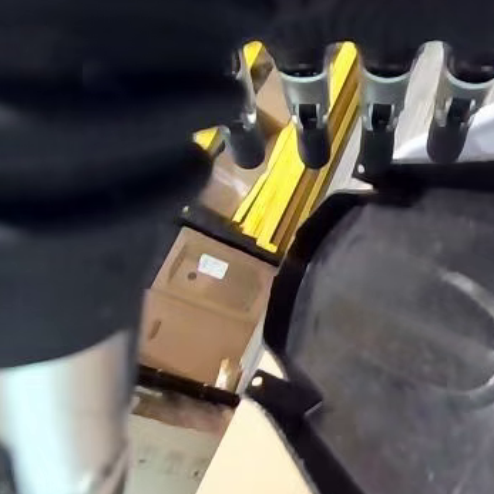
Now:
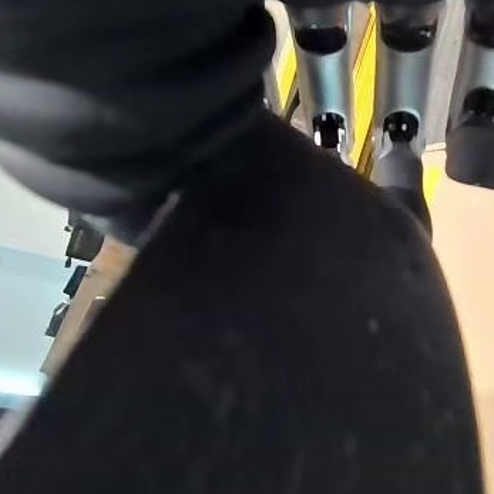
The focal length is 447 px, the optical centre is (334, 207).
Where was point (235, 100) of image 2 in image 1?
on the gripper
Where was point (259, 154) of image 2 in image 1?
moved
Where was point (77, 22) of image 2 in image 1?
on the gripper
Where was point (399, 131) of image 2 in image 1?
moved
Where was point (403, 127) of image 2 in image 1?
moved
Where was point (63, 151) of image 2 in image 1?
on the gripper
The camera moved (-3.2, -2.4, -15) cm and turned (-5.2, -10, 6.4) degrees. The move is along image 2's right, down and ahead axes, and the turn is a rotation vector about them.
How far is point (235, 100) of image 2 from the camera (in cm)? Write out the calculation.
Match in image 1: it moves with the camera, so can't triangulate
Depth by eye ≈ 6.4 cm
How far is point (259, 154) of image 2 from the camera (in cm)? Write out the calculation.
Match in image 1: it moved, so can't triangulate
Depth by eye ≈ 6.8 cm
